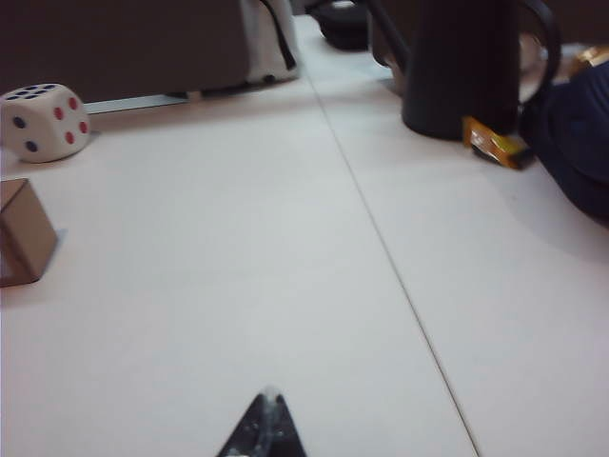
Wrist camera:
Is a black jug visible? (Y/N)
Y
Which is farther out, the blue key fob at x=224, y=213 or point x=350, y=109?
can't see any blue key fob
